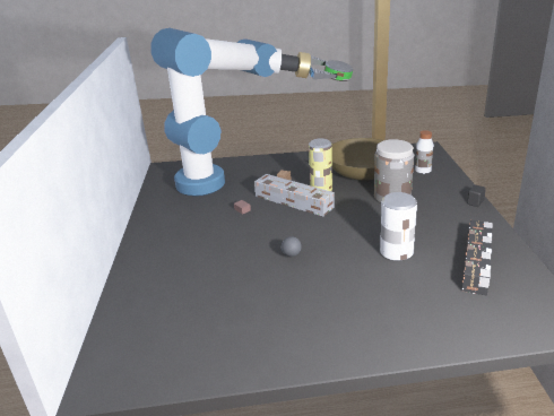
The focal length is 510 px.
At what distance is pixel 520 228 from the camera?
1.62m

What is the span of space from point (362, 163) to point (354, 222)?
11.63 inches

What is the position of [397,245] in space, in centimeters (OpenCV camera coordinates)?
(23.0, 7.2, 96.5)

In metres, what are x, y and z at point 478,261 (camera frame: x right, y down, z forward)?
(0.365, 0.098, 0.901)

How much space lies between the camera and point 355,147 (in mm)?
1389

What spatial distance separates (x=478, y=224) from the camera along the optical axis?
1.01 meters

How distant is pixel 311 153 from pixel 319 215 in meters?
0.15

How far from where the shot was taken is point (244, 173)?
1.37 metres

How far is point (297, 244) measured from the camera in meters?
1.01

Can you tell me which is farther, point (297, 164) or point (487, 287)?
point (297, 164)

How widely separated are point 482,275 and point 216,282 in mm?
481

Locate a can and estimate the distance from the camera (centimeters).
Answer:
(320, 164), 118.2 centimeters

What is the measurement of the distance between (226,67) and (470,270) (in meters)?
0.78

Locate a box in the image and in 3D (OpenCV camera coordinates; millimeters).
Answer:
(294, 195), at (40, -30, 1175)

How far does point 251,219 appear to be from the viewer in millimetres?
1162

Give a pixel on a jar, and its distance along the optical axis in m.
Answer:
(392, 169), 1.120 m

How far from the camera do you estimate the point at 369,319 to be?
33.65 inches

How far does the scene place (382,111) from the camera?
9.337ft

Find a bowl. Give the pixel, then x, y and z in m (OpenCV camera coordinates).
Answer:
(355, 157), at (0.214, -0.138, 1.382)
